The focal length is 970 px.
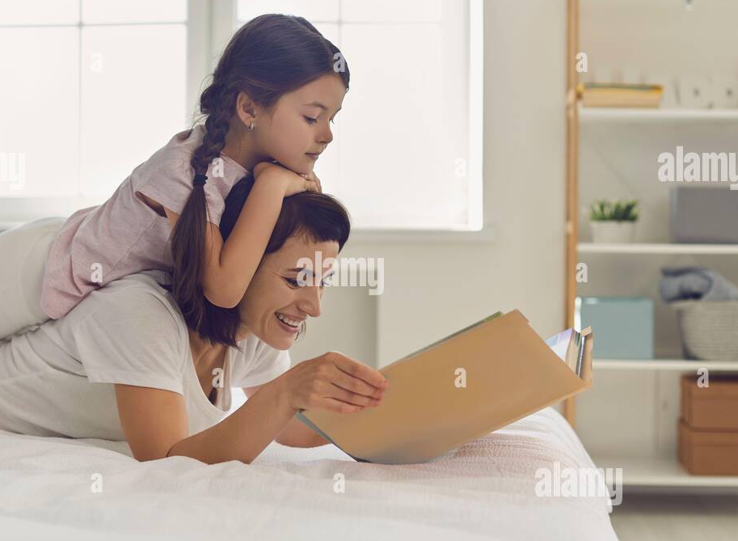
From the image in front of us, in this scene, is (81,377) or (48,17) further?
(48,17)

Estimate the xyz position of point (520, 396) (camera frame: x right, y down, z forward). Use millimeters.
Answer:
(157, 132, 1009)

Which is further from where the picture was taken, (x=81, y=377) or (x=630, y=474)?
(x=630, y=474)

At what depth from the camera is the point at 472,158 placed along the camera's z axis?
9.85ft

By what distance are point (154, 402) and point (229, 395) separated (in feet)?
0.94

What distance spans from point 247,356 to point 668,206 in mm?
1906

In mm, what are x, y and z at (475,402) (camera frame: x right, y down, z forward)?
(112, 139, 1016)

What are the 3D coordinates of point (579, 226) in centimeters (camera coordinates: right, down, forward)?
(63, -13, 293)

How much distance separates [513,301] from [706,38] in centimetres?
97

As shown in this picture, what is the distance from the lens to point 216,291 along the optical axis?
3.91ft

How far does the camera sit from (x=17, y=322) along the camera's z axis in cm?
134

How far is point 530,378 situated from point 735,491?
2.20 m

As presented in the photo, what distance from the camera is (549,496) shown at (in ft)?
2.95

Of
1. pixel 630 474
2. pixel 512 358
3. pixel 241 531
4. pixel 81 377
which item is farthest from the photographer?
pixel 630 474

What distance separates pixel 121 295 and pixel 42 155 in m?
2.12

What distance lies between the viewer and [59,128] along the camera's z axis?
310 centimetres

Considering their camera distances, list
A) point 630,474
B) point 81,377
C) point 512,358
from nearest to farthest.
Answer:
1. point 512,358
2. point 81,377
3. point 630,474

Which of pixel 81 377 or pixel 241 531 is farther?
pixel 81 377

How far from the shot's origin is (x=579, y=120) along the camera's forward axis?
2.85 m

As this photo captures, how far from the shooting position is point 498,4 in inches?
115

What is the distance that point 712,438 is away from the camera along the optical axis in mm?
2668

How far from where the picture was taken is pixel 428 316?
2.90m

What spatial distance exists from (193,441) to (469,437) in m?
0.31
